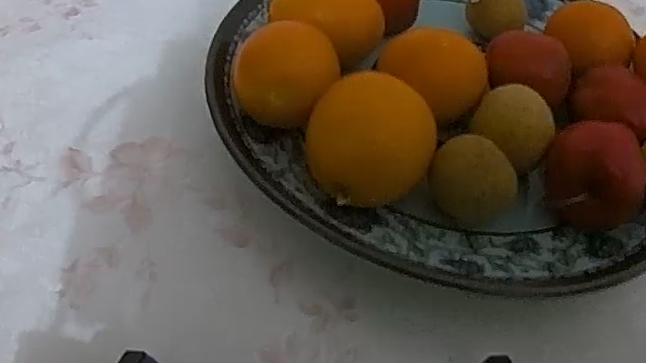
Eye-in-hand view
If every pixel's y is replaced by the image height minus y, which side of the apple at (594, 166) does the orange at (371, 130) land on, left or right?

left

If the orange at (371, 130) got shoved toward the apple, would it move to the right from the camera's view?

yes

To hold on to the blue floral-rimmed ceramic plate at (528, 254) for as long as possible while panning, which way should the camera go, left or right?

right

